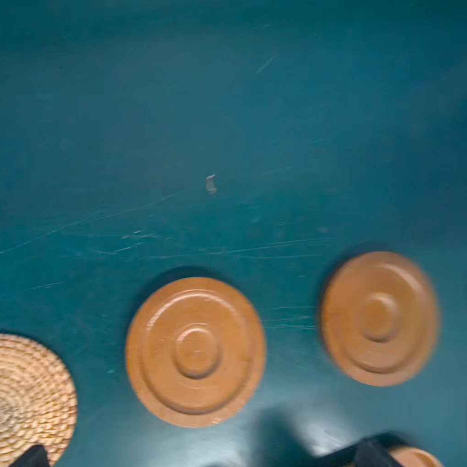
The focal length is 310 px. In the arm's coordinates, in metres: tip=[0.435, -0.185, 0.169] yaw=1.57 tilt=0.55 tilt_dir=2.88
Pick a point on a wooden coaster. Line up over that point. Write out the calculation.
Wooden coaster: pixel (195, 336)
Spot straight below the gripper: (167, 360)
Offset right in the image ≈ 0.022 m
Offset up in the image ≈ 0.017 m
Image right, in the arm's axes = (cos(yaw), sin(yaw)) = (cos(1.57), sin(1.57)) = (0.001, 1.000)
Image up, in the arm's axes = (-sin(yaw), cos(yaw)) = (-1.000, 0.001)
Move = offset right × image right + offset up × image up = 0.022 × (0.001, 1.000) + 0.017 × (-1.000, 0.001) = (-0.017, 0.022) m
Target = tip + move = (0.435, -0.185) + (-0.017, 0.022) = (0.418, -0.163) m
Distance to move = √((-0.017)² + 0.022²) = 0.028 m
Lined up before moving (within 0.02 m)? 0.028 ≥ 0.02, so no
